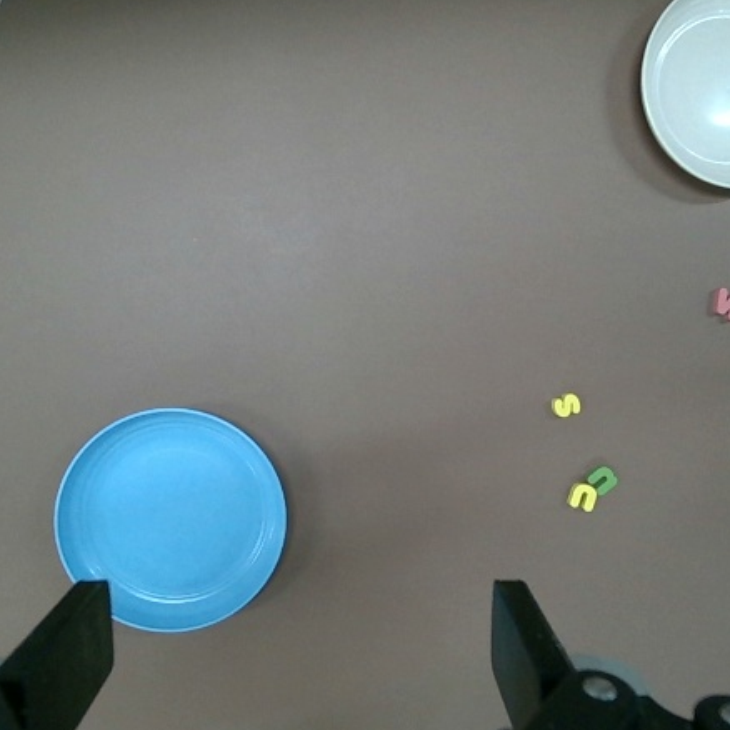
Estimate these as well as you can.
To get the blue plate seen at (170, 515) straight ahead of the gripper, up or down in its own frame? down
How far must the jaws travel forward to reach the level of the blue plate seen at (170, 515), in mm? 405
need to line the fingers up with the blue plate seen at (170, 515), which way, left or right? left
